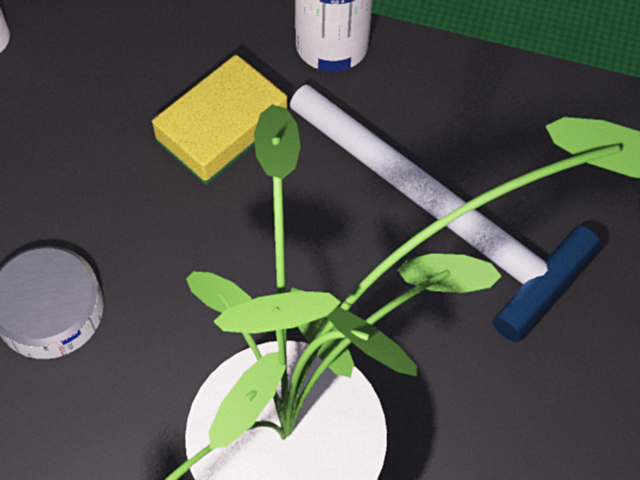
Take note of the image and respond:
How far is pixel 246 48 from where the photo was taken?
980 millimetres

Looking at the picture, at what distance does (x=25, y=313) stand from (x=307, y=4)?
341mm

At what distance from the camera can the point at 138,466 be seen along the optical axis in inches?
31.47

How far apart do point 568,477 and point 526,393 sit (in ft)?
0.232

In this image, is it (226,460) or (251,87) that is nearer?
(226,460)

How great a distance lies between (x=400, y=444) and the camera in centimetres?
81.0

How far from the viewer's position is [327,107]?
0.921 meters

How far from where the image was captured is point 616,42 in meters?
2.108

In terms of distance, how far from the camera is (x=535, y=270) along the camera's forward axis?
0.852 metres

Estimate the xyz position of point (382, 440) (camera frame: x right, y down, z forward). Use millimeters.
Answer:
(40, 129, 692)

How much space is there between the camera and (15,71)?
0.964m

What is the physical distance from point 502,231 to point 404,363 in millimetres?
402

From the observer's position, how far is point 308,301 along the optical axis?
505 mm

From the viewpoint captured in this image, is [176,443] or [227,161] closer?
[176,443]

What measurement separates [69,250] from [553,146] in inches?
16.61

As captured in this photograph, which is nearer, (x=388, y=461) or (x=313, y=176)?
(x=388, y=461)

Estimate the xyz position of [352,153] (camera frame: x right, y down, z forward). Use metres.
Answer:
(0.028, -0.074, 0.917)
